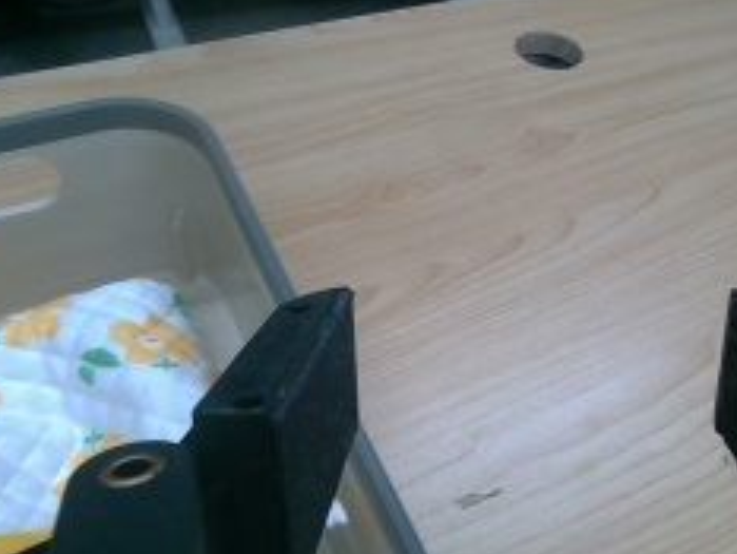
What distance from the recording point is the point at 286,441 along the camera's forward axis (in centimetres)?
7.4

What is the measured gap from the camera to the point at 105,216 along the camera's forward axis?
0.30 meters

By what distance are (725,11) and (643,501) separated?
0.45m

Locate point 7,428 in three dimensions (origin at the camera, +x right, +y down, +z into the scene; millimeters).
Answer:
(-116, 50, 242)

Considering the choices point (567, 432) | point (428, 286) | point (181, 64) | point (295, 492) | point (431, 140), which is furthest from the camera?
point (181, 64)

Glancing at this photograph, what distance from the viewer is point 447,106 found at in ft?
1.40

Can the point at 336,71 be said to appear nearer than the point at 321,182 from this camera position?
No

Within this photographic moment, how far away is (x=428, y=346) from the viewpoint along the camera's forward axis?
1.007ft

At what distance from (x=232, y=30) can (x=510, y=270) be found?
1512mm

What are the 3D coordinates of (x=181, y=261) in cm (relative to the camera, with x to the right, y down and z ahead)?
(-8.0, -0.7, 31.8)

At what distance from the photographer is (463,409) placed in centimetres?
28.5

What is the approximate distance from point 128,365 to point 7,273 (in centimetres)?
8.5

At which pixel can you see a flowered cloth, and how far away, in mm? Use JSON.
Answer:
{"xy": [7, 381], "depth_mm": 253}

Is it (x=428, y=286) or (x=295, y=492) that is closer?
(x=295, y=492)

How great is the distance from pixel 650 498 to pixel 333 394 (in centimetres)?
21.4

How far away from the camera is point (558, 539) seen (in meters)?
0.25

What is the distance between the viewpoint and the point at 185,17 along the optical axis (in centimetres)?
170.4

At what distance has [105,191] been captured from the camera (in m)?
0.29
